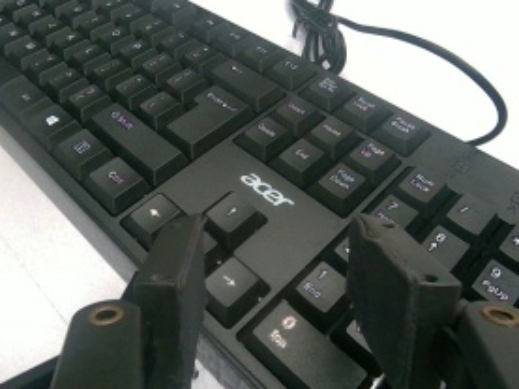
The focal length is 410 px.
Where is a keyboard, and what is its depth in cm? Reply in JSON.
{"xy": [173, 116], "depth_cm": 17.6}
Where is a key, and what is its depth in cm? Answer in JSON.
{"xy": [306, 360], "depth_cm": 11.3}
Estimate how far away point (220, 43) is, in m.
0.205
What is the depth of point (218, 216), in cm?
14.3
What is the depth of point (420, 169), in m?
0.152
